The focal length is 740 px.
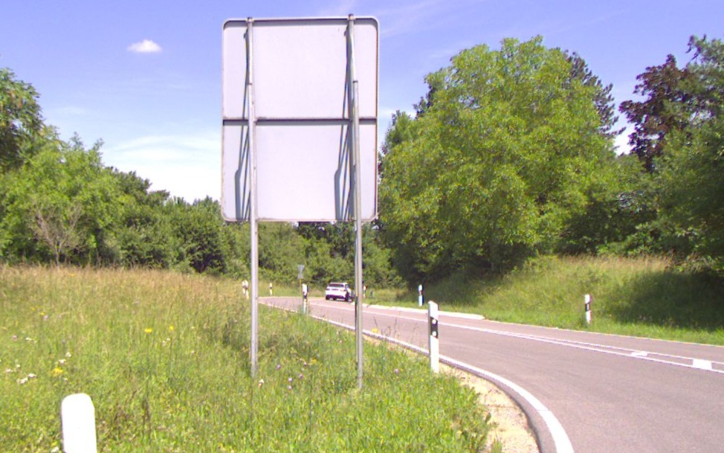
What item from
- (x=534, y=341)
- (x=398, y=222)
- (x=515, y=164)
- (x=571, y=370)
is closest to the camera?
(x=571, y=370)

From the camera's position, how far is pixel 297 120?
31.2 ft

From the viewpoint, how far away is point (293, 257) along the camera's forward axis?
252 feet

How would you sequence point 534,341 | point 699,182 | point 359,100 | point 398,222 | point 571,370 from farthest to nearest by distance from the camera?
point 398,222, point 699,182, point 534,341, point 571,370, point 359,100

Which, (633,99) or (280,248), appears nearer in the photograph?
(633,99)

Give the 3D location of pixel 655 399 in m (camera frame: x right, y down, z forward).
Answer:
(3.26, 1.89, 8.93)

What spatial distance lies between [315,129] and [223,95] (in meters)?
1.26

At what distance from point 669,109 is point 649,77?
2394mm

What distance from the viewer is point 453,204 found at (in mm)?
41315

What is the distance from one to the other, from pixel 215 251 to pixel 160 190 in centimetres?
1090

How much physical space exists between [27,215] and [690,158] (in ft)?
109

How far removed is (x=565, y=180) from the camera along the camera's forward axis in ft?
121

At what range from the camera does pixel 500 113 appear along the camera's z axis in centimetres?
3460

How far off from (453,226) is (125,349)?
118 feet

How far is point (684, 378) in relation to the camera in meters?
10.9

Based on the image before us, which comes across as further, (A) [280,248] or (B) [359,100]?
(A) [280,248]

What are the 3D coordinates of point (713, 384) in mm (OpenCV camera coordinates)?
(4500, 1998, 10396)

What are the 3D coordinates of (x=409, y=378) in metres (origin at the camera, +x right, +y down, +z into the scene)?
(0.53, 1.71, 8.70)

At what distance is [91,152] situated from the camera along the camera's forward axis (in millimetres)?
41937

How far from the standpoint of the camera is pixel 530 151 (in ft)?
111

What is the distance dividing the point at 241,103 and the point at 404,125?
42821 mm

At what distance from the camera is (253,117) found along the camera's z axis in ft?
29.7

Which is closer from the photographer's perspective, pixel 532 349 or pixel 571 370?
pixel 571 370
